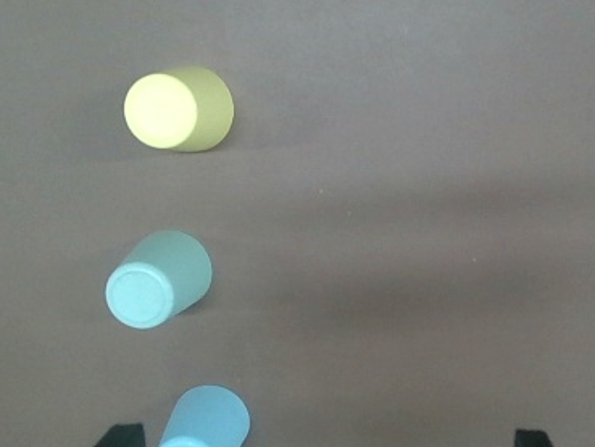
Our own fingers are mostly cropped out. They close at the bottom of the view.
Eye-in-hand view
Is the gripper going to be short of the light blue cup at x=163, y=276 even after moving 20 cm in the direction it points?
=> yes
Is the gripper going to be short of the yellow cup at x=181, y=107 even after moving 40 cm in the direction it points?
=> no
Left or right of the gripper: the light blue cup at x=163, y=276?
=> left
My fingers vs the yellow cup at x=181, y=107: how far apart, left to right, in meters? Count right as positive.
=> -0.135
